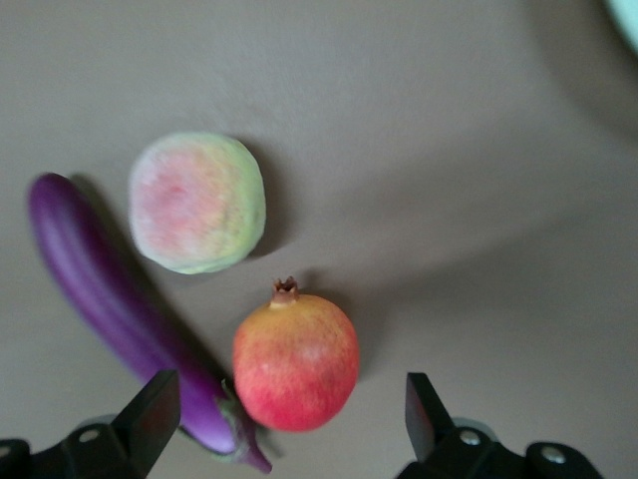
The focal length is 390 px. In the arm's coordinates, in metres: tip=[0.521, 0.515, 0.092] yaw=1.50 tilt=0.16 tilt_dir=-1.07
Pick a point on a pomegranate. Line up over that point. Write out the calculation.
Pomegranate: at (295, 346)
Where the gripper would land: (309, 342)
Gap right in the image ~ -0.007 m
Gap up in the image ~ -0.001 m
Image right, in the arm's axes = (cos(yaw), sin(yaw)) = (cos(1.50), sin(1.50)) = (0.071, 0.997)
Image up, in the arm's axes = (-sin(yaw), cos(yaw)) = (-0.997, 0.071)
Move = gap right * image right + gap up * image up = -0.007 * (0.071, 0.997) + (-0.001) * (-0.997, 0.071) = (0.001, -0.007) m
Goal = tip + move = (0.521, 0.515) + (0.001, -0.007) = (0.522, 0.508) m
Distance to move = sqrt(0.001**2 + (-0.007)**2) = 0.007 m
Lined up to begin with (within 0.02 m)? 0.007 < 0.02, so yes
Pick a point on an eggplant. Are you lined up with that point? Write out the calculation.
Eggplant: at (96, 281)
Where the gripper would land: (309, 342)
Gap right in the image ~ -0.138 m
Gap up in the image ~ 0.019 m
Image right, in the arm's axes = (cos(yaw), sin(yaw)) = (cos(1.50), sin(1.50)) = (0.071, 0.997)
Image up, in the arm's axes = (-sin(yaw), cos(yaw)) = (-0.997, 0.071)
Move = gap right * image right + gap up * image up = -0.138 * (0.071, 0.997) + 0.019 * (-0.997, 0.071) = (-0.029, -0.136) m
Goal = tip + move = (0.521, 0.515) + (-0.029, -0.136) = (0.492, 0.379) m
Distance to move = sqrt((-0.029)**2 + (-0.136)**2) = 0.139 m
Lined up (within 0.02 m)? 0.139 >= 0.02, so no
